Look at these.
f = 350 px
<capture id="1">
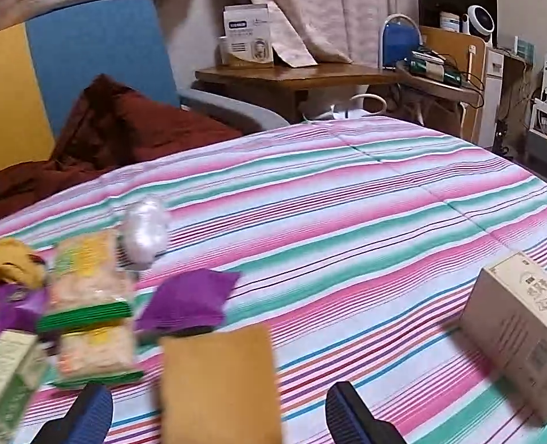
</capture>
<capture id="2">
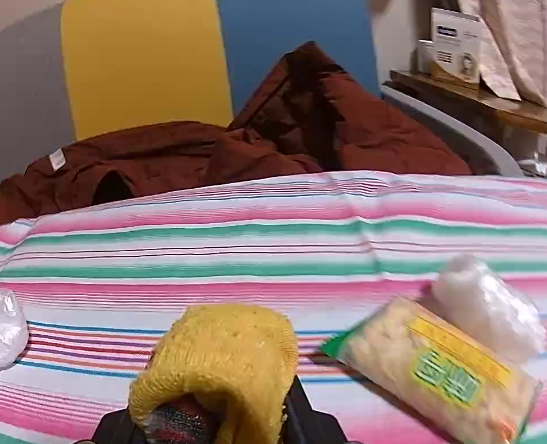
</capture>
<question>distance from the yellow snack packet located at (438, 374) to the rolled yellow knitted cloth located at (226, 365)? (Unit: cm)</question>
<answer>I'd say 10.4 cm.</answer>
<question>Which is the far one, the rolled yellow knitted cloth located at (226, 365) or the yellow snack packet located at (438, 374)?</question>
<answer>It would be the yellow snack packet.</answer>
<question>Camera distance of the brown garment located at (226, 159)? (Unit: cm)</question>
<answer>Estimated at 45.5 cm.</answer>
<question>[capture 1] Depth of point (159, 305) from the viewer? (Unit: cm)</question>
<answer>It's roughly 19.6 cm from the lens.</answer>
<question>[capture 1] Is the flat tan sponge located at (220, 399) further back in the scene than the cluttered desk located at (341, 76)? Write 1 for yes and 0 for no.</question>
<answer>0</answer>
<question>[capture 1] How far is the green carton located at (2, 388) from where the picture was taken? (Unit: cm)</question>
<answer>About 13.1 cm.</answer>
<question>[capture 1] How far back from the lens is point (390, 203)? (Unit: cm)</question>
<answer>Maybe 35.0 cm.</answer>
